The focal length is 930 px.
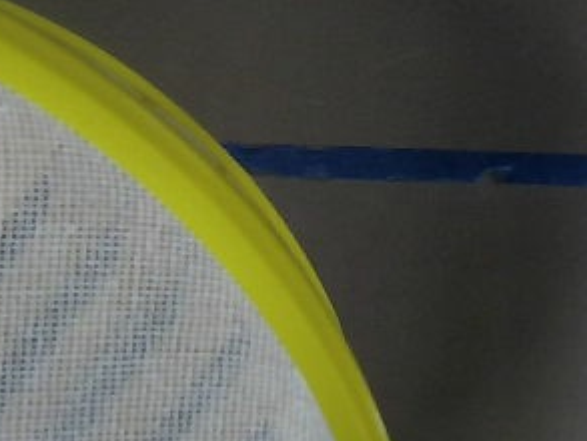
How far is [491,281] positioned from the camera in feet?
0.95

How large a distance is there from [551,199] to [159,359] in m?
0.16

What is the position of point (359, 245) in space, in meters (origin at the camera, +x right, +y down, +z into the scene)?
(0.020, 0.008, 0.287)

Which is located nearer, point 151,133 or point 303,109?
point 151,133

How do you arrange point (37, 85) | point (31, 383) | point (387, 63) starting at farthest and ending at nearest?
point (387, 63), point (31, 383), point (37, 85)

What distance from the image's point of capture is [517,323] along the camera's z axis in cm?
29.3

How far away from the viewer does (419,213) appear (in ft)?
0.94

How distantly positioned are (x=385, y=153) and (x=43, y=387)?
0.473 feet

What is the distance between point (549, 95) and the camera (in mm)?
283

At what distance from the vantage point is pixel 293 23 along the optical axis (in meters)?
0.28

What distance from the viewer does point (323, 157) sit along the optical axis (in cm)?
28.2

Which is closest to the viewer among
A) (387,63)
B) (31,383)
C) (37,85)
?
(37,85)

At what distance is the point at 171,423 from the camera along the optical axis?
0.550 feet

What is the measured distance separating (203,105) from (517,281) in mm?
111

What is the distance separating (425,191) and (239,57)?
6.9cm

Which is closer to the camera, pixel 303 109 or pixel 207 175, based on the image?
pixel 207 175

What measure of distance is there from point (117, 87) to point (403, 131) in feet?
0.53

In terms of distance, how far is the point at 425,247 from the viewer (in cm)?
28.8

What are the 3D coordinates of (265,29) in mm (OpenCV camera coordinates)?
(-8, -55, 276)

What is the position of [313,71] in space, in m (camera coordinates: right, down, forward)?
(0.006, -0.044, 0.278)

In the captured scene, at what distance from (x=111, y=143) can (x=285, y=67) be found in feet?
0.51

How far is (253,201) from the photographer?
146mm

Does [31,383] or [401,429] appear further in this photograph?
[401,429]
